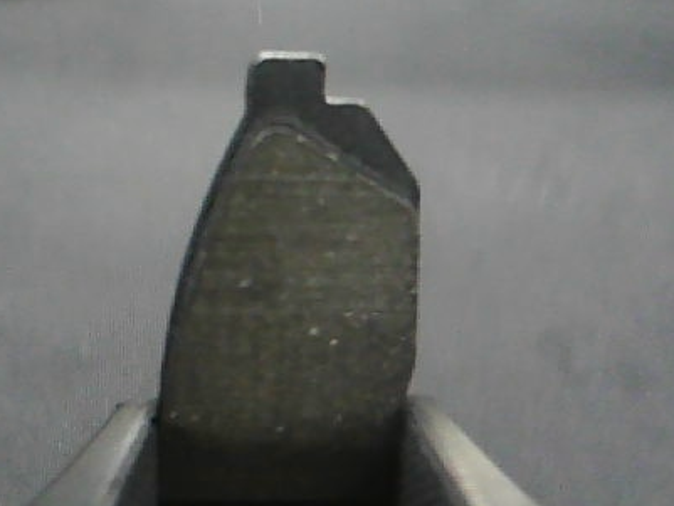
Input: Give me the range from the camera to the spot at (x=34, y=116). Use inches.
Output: 27.4 in
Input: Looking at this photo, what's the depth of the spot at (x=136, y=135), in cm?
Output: 67.5 cm
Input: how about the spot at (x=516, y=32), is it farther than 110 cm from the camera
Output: no
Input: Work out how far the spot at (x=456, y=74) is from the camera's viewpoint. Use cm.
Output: 75.8 cm
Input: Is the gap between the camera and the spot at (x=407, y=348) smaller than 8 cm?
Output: no
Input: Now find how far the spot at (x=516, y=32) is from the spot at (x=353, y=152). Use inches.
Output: 29.8 in
